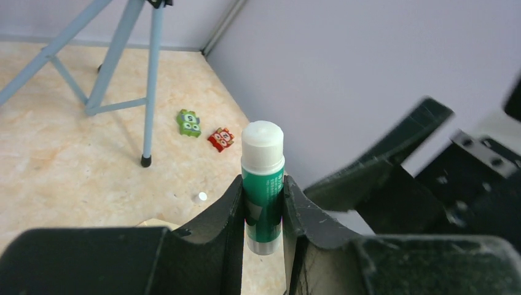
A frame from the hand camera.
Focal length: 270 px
Q1. the green glue stick how wide
Reply in plain English.
A1. About 1.8 centimeters across.

Q2. depth of the green glue stick
Reply in plain English.
A2. Looks like 10.9 centimeters.

Q3. Tell me if the green toy block would slide into a 10 centimeters opening without touching the sides. Answer yes or no.
A3. Yes

Q4. Tell me the distance from the viewpoint to the green toy block. Reply in plain English.
A4. Depth: 65.0 centimeters.

